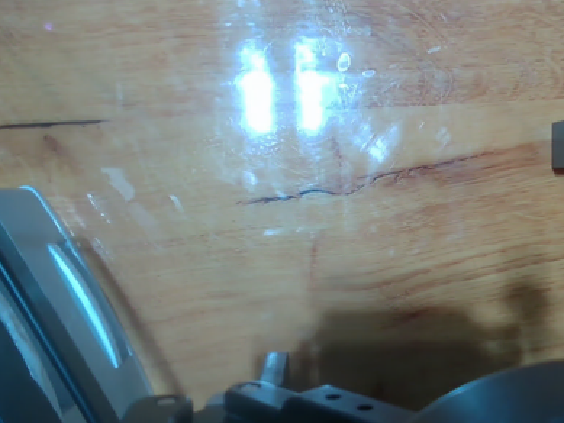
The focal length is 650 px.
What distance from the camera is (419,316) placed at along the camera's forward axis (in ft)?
1.40

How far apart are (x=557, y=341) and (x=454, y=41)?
0.21m

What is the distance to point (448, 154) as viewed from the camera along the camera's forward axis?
421mm

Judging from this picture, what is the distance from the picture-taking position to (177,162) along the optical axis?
43.1 cm

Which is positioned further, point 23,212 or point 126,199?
point 126,199

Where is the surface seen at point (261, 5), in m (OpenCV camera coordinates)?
(-0.013, -0.133, 0.423)

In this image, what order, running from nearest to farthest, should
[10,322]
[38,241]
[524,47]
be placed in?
[10,322] → [38,241] → [524,47]

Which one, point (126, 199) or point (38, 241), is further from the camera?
point (126, 199)

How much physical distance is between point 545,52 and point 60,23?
0.31 m

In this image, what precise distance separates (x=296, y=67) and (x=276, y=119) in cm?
3.6

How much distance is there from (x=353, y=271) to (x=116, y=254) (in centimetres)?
15.5

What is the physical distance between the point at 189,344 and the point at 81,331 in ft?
0.27

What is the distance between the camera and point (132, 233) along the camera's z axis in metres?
0.43

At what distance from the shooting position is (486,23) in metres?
0.41

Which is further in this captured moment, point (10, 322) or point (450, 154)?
point (450, 154)

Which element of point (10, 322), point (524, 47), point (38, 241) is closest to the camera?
point (10, 322)

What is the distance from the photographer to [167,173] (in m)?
0.43

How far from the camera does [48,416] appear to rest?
292 mm

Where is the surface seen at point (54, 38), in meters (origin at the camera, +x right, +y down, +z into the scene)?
(-0.147, -0.112, 0.431)

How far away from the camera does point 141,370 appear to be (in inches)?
17.06

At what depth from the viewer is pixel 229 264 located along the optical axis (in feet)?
1.42

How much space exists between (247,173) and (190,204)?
4.2cm

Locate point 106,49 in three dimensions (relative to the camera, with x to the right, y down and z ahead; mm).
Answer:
(-113, -104, 429)
